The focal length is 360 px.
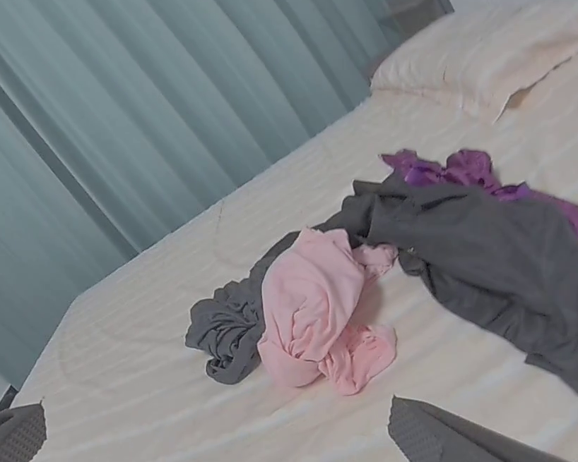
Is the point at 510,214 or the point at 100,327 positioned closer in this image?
the point at 510,214

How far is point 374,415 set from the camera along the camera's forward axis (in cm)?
37.0

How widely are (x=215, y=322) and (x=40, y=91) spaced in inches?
59.24

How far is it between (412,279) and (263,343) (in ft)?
0.724

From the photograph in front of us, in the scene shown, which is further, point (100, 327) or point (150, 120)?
point (150, 120)

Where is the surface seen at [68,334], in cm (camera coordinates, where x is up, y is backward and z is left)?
(-38.4, -113.2, 77.9)

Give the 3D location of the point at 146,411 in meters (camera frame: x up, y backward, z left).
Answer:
(-0.321, -0.567, 0.238)

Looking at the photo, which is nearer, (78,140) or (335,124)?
(335,124)

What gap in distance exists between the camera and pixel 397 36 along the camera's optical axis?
1.553 meters

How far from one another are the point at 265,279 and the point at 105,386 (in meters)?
0.491

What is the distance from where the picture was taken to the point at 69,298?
1.823m

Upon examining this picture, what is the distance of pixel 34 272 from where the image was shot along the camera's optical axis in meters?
1.728

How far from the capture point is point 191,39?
1393 millimetres

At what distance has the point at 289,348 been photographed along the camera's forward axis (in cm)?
43.4

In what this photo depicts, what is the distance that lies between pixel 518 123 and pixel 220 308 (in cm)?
61.6

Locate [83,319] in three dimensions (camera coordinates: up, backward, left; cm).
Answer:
(-33.0, -116.5, 73.2)

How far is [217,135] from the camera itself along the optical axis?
1.577 m

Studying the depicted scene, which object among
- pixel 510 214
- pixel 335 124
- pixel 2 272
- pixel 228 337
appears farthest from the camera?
pixel 2 272

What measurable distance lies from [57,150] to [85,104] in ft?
0.900

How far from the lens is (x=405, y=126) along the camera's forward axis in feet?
2.940

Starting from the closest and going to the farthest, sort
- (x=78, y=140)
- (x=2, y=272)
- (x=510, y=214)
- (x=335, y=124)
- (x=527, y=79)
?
(x=510, y=214) → (x=527, y=79) → (x=335, y=124) → (x=78, y=140) → (x=2, y=272)

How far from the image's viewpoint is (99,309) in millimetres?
1155

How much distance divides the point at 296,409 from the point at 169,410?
0.247 metres
